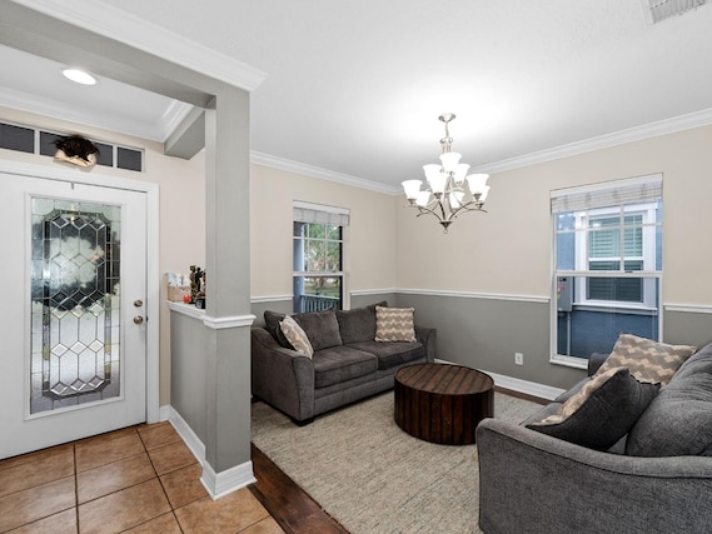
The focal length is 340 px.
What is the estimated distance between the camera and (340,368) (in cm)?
330

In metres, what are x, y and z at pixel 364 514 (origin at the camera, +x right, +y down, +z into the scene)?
(0.05, 1.41, 1.94)

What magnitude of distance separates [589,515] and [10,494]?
316 cm

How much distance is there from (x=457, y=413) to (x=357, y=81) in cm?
255

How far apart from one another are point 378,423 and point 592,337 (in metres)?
2.53

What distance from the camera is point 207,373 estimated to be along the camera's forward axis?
2220mm

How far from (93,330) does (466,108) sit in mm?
3526

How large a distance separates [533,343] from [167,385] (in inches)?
149

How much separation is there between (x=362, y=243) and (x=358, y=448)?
2.83 m

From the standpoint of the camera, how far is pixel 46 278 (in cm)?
270

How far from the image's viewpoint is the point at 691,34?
1.83m

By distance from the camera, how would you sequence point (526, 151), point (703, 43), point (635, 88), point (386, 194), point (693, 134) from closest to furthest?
point (703, 43)
point (635, 88)
point (693, 134)
point (526, 151)
point (386, 194)

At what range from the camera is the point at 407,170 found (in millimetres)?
4366

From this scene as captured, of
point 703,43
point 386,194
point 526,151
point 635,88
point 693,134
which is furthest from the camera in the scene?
point 386,194

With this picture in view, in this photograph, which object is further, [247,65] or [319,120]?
[319,120]

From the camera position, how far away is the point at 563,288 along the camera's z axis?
3.74 metres

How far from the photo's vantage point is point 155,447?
2.71 metres

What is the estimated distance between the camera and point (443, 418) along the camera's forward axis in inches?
106

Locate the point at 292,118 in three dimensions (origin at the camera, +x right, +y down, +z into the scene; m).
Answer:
(-0.54, -1.27, 2.93)

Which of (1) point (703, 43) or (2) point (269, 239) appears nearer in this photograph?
(1) point (703, 43)

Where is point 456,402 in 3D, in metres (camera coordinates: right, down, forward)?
(0.79, 1.06, 2.66)

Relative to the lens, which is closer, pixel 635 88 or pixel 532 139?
pixel 635 88

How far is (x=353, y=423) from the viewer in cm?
307
